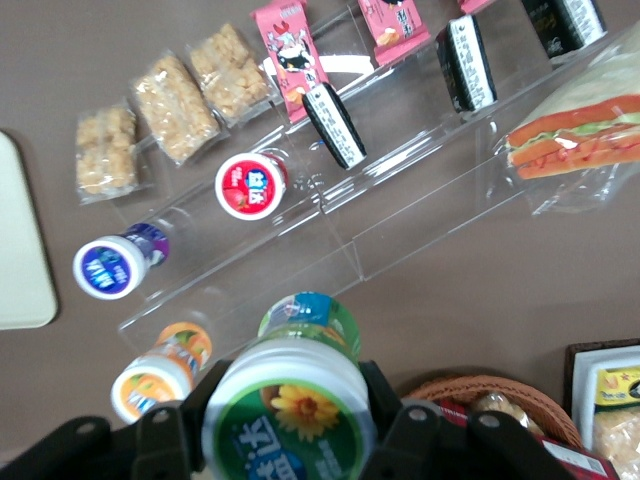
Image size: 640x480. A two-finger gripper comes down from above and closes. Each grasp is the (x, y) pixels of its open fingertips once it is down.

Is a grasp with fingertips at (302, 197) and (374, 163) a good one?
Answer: No

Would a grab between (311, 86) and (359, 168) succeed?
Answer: Yes

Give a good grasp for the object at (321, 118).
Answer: [[311, 143], [360, 114]]

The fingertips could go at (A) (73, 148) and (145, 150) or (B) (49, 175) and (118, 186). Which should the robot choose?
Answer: A

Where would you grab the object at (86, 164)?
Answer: [[74, 161], [145, 150]]

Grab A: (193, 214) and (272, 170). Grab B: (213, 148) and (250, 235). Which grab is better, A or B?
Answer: B

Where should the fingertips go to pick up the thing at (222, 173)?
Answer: [[236, 144], [275, 221]]

